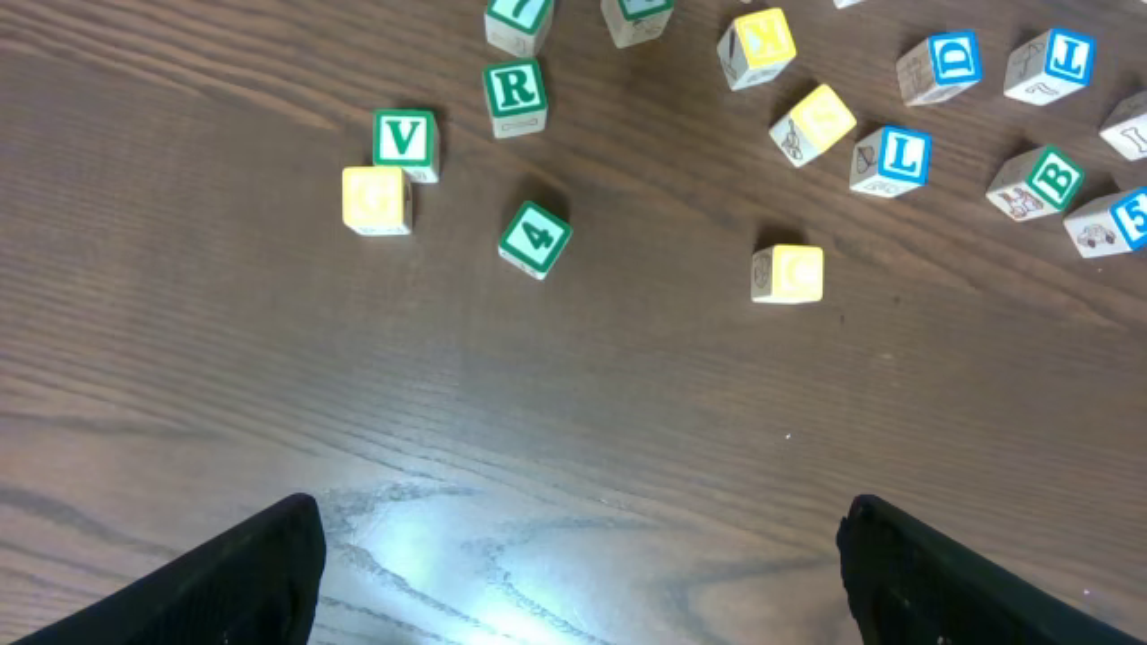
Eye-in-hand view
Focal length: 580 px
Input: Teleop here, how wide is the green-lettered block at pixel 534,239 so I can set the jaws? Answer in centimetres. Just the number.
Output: 2.9
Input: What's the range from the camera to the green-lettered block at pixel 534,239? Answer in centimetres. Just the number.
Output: 30.8
